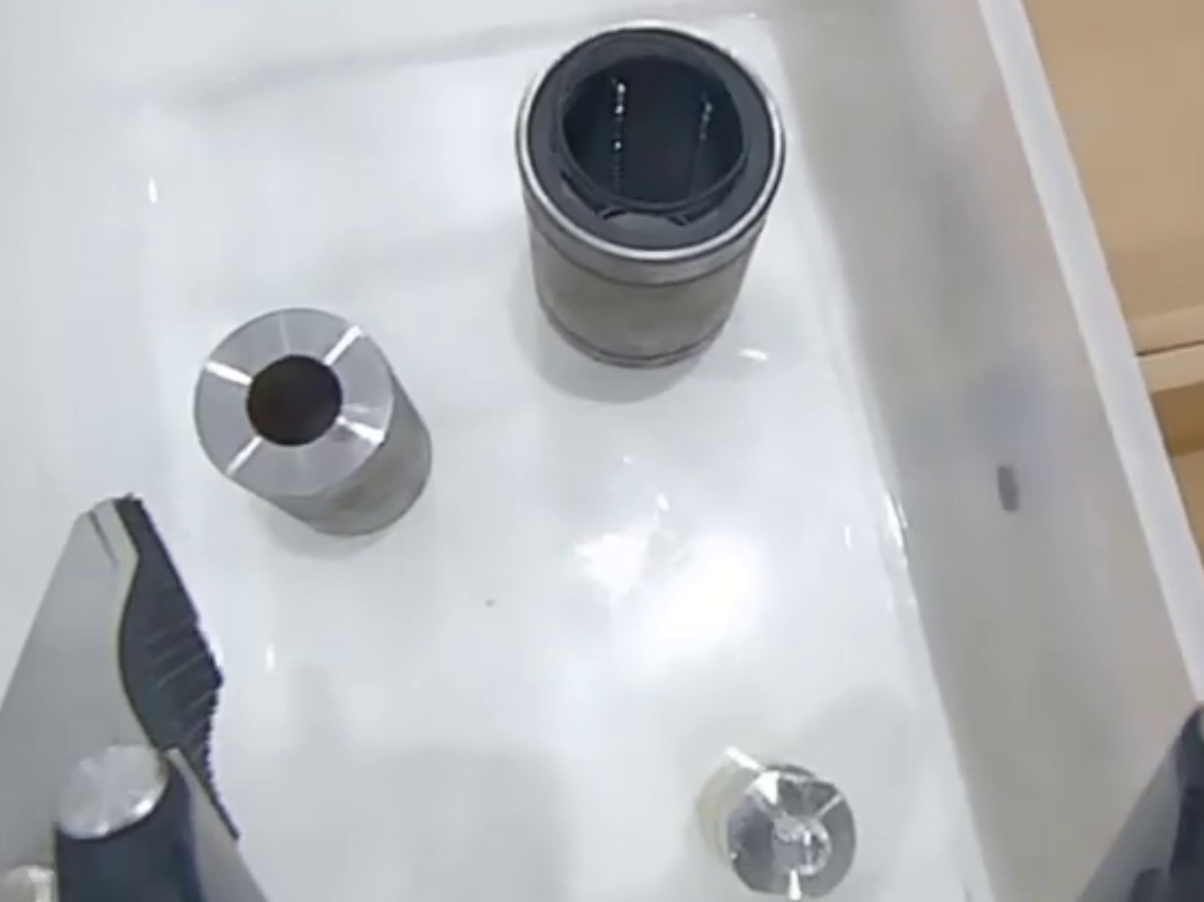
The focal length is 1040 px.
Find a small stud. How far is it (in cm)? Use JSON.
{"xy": [782, 825], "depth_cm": 19.5}
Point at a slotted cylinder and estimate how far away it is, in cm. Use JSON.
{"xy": [313, 423], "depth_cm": 21.0}
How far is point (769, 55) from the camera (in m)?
0.284
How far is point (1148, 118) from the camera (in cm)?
28.9
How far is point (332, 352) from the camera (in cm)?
20.4
